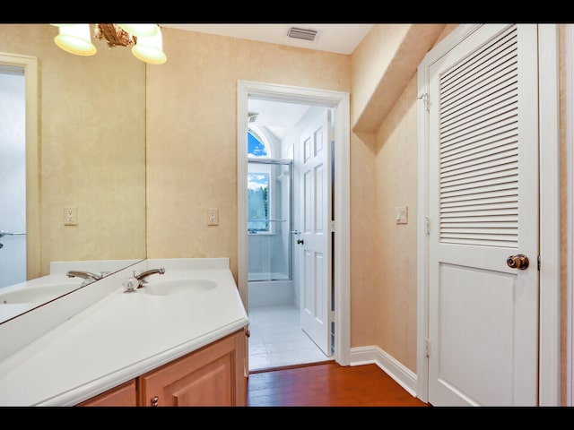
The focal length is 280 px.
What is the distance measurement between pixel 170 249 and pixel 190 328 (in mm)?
1158

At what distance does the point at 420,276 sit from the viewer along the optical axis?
1759mm

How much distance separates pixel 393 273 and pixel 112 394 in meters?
1.83

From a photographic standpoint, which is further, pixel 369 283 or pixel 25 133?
pixel 369 283

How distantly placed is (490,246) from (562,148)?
1.62 feet

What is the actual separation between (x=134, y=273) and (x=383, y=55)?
200cm

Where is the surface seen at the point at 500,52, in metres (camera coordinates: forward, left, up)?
(1.28, -0.97, 0.73)

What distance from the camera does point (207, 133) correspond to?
1.97m

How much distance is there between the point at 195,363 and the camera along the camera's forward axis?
0.80m

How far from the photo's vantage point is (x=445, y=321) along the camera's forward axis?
1587 millimetres

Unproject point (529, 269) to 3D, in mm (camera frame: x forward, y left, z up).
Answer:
(1140, -977, -219)

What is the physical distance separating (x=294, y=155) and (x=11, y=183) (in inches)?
119

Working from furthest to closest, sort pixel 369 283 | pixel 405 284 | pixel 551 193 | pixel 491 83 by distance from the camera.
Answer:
pixel 369 283 > pixel 405 284 > pixel 491 83 > pixel 551 193

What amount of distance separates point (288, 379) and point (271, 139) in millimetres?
3546

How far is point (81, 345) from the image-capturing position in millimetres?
749

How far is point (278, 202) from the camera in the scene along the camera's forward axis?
4340 mm

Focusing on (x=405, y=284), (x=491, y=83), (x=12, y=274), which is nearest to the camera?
(x=12, y=274)

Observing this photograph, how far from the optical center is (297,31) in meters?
1.97

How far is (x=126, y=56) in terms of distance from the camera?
5.12 feet

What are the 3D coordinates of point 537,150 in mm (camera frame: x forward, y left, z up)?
(1109, -983, 251)

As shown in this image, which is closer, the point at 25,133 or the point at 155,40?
the point at 25,133

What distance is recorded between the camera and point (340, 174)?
2205mm

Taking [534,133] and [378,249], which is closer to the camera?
[534,133]
